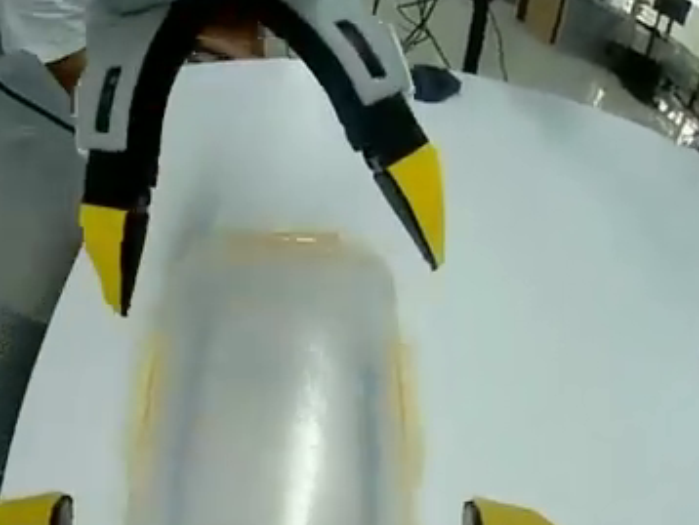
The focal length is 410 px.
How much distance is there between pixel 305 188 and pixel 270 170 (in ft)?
0.14

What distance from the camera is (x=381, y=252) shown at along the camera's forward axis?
315 millimetres

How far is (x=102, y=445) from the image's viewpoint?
0.618 feet

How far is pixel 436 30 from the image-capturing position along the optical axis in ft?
9.95

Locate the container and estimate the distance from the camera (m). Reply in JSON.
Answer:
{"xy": [266, 428], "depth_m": 0.214}

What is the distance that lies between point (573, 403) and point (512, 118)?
404mm

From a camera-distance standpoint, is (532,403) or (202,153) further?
(202,153)

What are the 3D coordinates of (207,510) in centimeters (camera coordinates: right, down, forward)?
(-6.9, 12.9, 17.6)

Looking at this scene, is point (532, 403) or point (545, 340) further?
point (545, 340)

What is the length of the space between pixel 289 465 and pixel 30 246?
0.27 meters

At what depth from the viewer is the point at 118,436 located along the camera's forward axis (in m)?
0.19

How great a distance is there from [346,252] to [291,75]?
0.34 metres

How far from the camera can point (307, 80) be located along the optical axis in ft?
1.70

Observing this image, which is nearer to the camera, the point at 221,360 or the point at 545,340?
the point at 221,360

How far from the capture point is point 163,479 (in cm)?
18.3

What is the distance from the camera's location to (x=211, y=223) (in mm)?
317

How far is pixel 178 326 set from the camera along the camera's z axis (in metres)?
0.25

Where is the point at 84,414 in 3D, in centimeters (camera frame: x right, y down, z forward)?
(-15.7, 9.2, 19.8)
